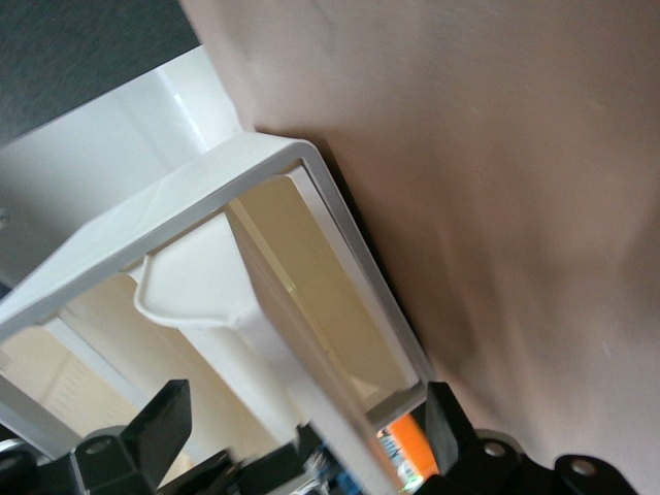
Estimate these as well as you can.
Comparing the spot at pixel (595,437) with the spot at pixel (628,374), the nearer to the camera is the spot at pixel (628,374).
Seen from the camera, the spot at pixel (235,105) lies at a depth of 642 mm.
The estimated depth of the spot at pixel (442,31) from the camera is 115 mm.
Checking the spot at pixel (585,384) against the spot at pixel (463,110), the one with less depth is the spot at pixel (463,110).
